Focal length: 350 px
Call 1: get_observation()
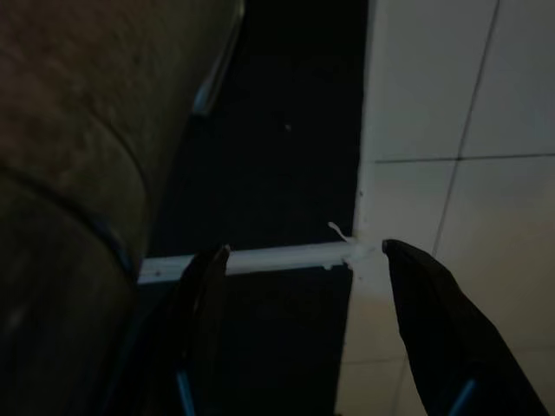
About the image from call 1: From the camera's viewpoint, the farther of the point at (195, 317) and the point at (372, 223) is the point at (372, 223).
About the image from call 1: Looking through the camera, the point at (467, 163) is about 65.4 cm away.
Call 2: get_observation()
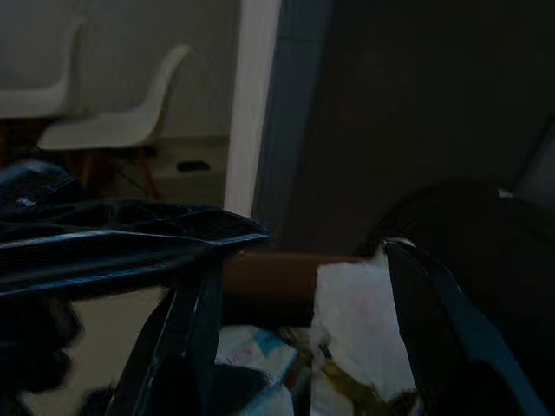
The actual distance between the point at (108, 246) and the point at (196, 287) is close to 2.4 cm.
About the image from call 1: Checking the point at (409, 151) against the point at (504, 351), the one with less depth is the point at (504, 351).
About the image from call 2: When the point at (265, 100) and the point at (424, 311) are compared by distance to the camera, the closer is the point at (424, 311).
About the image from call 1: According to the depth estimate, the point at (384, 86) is 56.4 cm from the camera.
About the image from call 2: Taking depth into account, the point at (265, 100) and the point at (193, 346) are 75.4 cm apart.
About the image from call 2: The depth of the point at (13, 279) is 7.6 cm.
